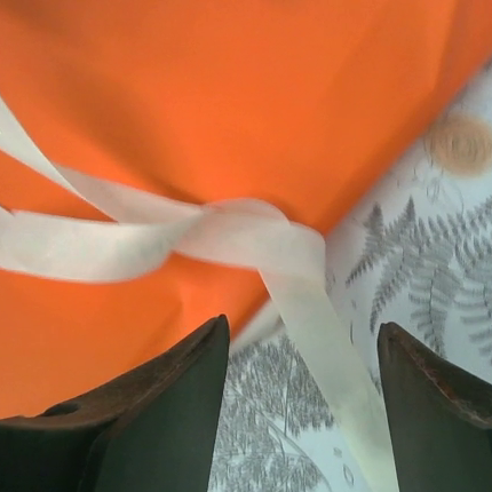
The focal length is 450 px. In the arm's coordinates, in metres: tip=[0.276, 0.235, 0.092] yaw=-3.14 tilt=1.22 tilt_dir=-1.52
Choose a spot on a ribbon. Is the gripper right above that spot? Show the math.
Ribbon: at (248, 233)
Spot straight below the gripper: (323, 365)
Offset right in the picture ≈ -0.029 m
Offset up in the picture ≈ 0.052 m
Picture right, in the arm's axes = (cos(yaw), sin(yaw)) = (cos(-3.14), sin(-3.14)) = (-1.000, -0.002)
Picture up, in the arm's axes = (-sin(yaw), cos(yaw)) = (0.002, -1.000)
Move = offset right × picture right + offset up × picture up = -0.029 × (-1.000, -0.002) + 0.052 × (0.002, -1.000) = (0.029, -0.052) m
Goal = tip + move = (0.276, 0.235) + (0.029, -0.052) = (0.305, 0.183) m
Distance to move = √(0.029² + (-0.052)²) = 0.060 m
Lined up (within 0.02 m)? 0.060 ≥ 0.02, so no
